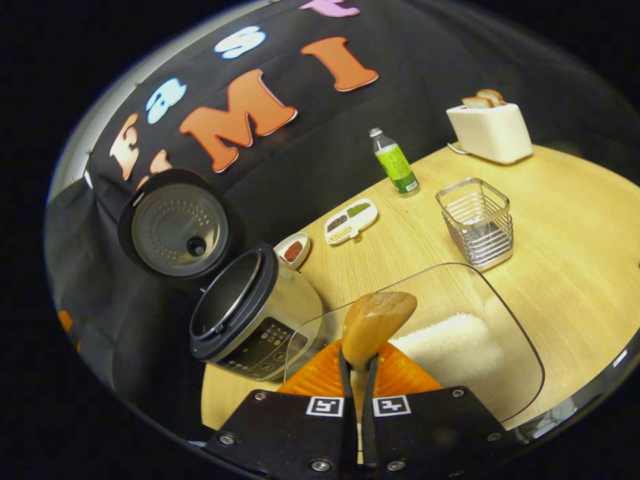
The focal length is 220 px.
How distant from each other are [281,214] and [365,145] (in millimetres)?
406

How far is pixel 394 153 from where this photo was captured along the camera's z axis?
1.373ft

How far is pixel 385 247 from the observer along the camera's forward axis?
413mm

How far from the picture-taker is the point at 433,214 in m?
0.391

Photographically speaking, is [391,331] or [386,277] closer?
[391,331]

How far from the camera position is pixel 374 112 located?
22.08 inches

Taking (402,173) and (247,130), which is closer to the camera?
(402,173)

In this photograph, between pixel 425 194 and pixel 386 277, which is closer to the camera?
pixel 386 277

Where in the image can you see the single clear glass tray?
(515, 333)

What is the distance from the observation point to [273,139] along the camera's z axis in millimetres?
614

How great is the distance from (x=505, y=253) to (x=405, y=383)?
233mm

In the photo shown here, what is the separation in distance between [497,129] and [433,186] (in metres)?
0.242

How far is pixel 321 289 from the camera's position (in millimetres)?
437

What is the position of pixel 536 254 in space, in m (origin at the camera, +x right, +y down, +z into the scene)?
(0.281, 0.020, 0.169)

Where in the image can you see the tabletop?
(569, 220)

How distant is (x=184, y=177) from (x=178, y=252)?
16.6 centimetres

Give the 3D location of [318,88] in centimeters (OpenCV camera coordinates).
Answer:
(-3.4, -54.8, 51.6)

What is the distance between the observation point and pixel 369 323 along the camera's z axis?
0.310 ft

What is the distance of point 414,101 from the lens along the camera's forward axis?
0.517 meters
